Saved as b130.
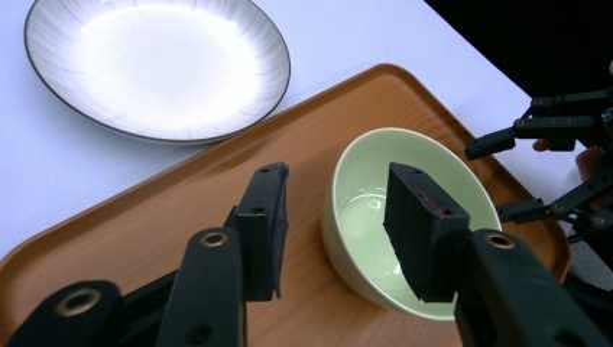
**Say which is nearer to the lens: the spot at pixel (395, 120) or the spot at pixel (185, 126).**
The spot at pixel (185, 126)

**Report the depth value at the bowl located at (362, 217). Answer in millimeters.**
About 249 mm

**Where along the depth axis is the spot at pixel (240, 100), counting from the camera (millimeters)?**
About 261 mm

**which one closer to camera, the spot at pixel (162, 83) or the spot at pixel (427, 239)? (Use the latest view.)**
The spot at pixel (427, 239)

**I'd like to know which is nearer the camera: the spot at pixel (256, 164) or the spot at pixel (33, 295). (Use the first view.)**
The spot at pixel (33, 295)

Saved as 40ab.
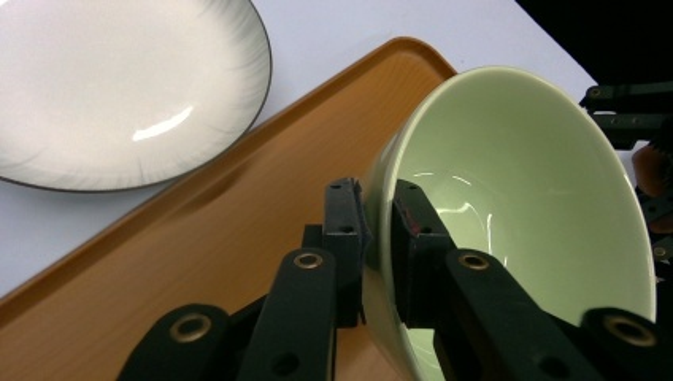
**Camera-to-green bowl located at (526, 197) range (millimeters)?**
About 164 mm

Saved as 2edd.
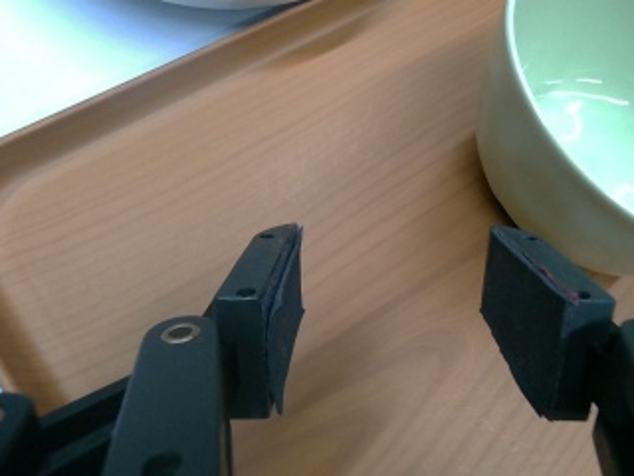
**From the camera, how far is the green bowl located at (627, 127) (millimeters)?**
About 175 mm

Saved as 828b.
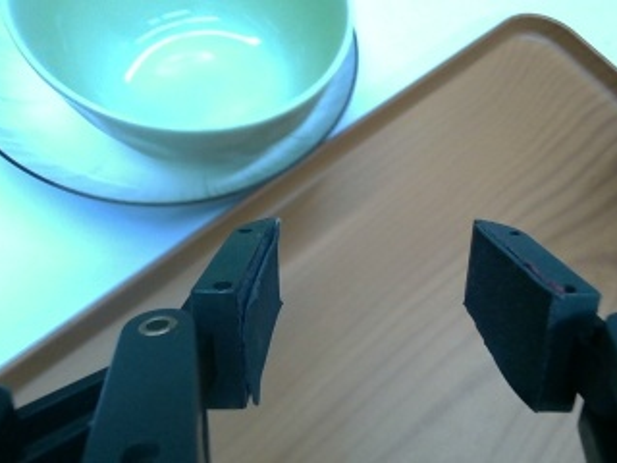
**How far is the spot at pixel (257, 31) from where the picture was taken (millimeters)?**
About 230 mm

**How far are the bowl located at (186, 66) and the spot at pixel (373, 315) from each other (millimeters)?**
About 160 mm

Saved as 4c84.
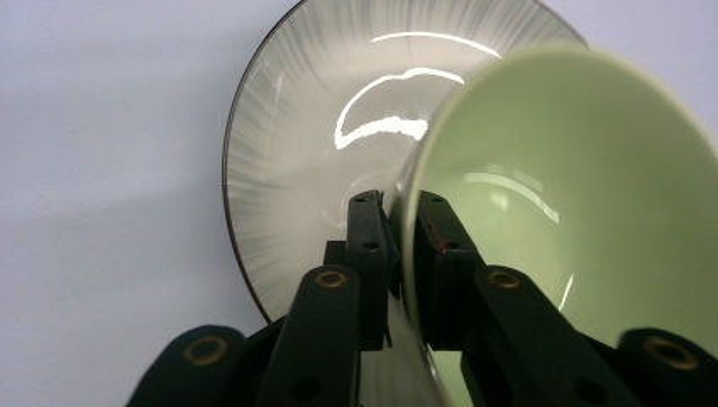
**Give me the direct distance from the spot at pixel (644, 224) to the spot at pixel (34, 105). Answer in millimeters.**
About 227 mm

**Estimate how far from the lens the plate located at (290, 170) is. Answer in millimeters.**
About 142 mm

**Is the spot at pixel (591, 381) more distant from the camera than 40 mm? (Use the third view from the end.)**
Yes

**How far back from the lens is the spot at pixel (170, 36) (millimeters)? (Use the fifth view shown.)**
About 146 mm

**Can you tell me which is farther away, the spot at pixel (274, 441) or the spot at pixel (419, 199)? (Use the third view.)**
The spot at pixel (419, 199)

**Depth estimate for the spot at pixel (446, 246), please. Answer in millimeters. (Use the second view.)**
About 76 mm

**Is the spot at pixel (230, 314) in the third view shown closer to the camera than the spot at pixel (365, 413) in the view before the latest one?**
Yes

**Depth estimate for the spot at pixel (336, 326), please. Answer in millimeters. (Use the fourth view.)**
About 187 mm

